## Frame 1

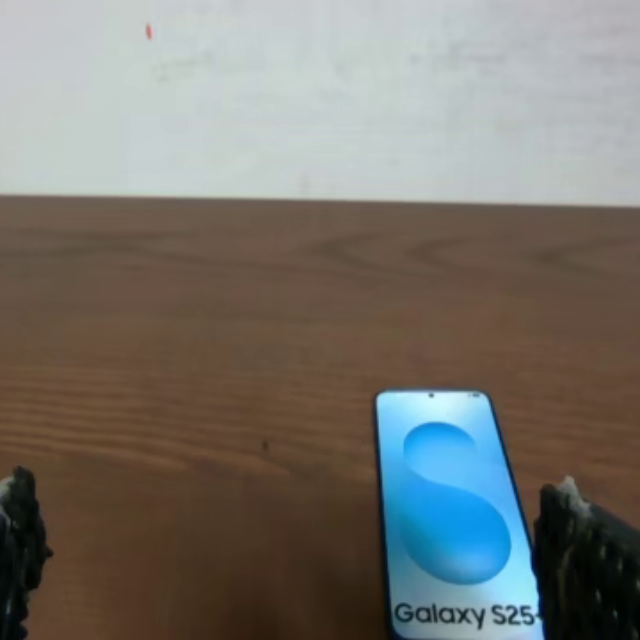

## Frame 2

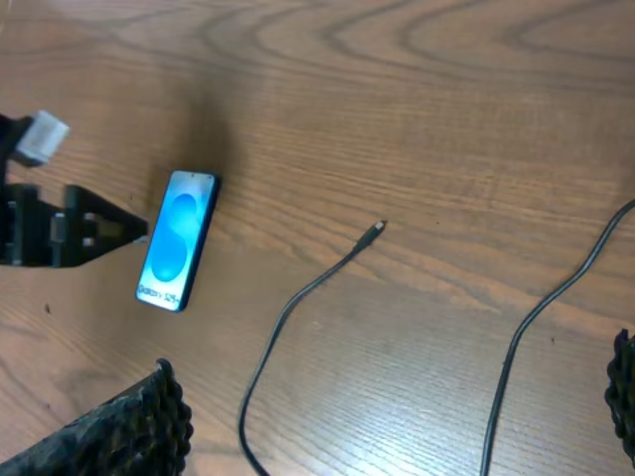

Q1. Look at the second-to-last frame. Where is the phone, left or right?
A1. right

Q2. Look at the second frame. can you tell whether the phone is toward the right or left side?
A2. left

